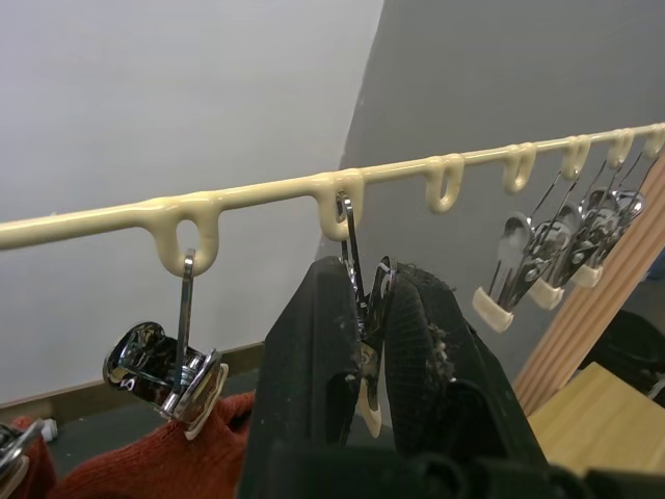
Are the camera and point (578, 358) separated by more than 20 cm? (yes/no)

Yes.

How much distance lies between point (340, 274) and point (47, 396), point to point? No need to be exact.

approx 101 cm

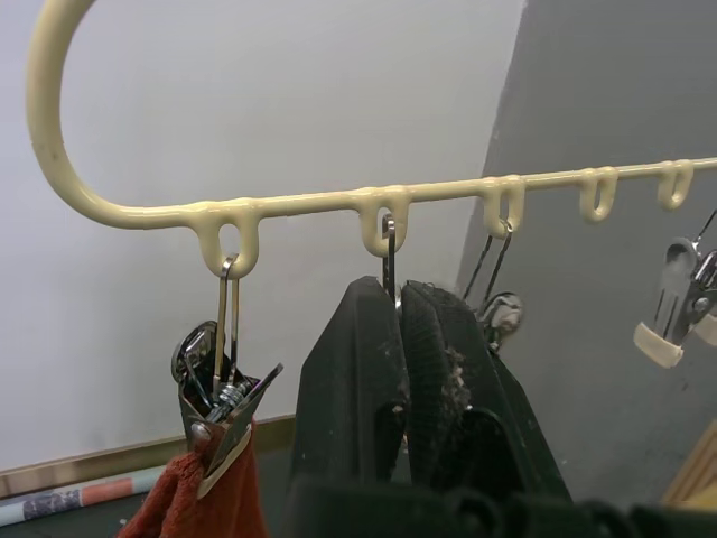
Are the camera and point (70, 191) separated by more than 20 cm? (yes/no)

No.

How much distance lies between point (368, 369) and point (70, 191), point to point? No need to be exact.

approx 9 cm

